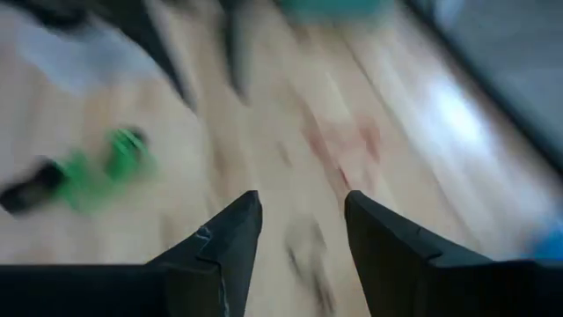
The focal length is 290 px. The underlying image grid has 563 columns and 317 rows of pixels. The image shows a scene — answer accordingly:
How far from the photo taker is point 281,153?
0.301 metres

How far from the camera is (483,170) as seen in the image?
0.989 feet

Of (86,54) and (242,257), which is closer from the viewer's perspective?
(242,257)

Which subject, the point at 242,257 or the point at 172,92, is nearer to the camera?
the point at 242,257

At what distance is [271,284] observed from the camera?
231 mm

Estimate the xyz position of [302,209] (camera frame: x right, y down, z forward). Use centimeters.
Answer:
(2.1, 5.0, 26.8)

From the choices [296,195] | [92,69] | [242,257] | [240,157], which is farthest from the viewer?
[92,69]

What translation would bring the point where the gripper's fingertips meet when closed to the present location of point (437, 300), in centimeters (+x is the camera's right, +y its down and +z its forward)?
(2.0, 1.0, -5.3)

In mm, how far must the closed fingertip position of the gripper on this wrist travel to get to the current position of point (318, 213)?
164

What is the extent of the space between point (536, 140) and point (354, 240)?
346 millimetres

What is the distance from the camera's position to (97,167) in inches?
11.08

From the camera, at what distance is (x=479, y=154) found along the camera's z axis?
1.024 ft

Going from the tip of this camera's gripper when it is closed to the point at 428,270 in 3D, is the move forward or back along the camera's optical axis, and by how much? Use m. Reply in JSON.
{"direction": "back", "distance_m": 0.051}

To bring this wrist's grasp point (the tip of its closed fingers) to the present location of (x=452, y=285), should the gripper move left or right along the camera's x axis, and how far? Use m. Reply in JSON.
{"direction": "right", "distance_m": 0.021}

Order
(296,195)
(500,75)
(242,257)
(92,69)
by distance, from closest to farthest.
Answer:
(242,257) → (296,195) → (92,69) → (500,75)

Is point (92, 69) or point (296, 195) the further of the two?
point (92, 69)

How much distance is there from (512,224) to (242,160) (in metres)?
0.267

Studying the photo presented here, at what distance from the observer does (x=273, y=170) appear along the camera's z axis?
0.952 feet

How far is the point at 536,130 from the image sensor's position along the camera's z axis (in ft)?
1.042

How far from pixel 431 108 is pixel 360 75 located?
97 mm

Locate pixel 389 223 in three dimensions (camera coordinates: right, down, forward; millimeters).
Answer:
(30, 18, 78)

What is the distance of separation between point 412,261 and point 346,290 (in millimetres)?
190

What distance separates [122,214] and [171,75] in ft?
0.475

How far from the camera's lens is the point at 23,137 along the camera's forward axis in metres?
0.297

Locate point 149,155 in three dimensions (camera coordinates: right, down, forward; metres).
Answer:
(-0.134, 0.000, 0.293)

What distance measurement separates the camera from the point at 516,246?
0.845 feet

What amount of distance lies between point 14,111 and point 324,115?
1.139 ft
